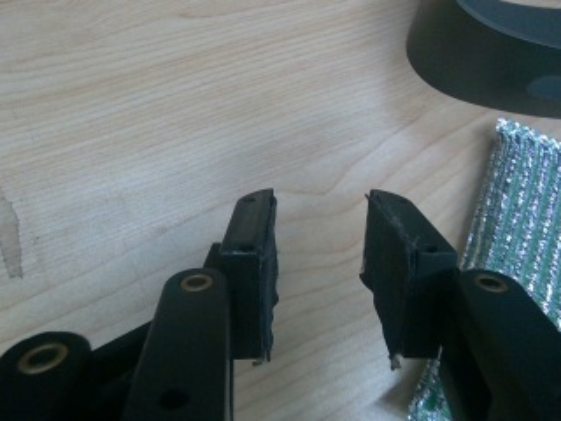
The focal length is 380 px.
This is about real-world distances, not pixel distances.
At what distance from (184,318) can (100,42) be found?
0.162m

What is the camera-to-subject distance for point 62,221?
14.9 centimetres

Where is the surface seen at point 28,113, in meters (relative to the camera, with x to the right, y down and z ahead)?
(-0.107, -0.042, 0.163)

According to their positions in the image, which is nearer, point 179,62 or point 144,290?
point 144,290

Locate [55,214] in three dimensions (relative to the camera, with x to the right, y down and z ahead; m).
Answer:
(-0.088, 0.002, 0.150)

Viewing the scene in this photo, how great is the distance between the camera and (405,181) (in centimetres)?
16.2

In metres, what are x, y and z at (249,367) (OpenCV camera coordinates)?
(-0.011, 0.056, 0.136)

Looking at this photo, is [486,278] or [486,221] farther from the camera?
[486,221]

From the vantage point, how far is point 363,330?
0.464 ft

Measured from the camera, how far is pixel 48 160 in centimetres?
15.7

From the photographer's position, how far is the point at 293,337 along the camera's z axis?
13.9cm

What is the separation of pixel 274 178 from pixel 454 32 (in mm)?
94

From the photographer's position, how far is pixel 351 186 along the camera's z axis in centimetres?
16.0

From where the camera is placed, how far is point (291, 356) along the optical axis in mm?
137

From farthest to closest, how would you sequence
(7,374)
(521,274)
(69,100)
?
(69,100) → (521,274) → (7,374)

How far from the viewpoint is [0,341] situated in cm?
13.4

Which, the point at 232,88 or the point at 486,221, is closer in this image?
the point at 486,221

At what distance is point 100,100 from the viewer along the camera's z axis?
0.166 meters

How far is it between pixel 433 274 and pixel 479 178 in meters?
0.110

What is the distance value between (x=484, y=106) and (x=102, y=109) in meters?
0.173

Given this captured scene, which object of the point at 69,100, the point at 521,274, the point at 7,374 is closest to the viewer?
the point at 7,374

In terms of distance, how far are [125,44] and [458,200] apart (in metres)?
0.165

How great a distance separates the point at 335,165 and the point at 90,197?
0.101 meters
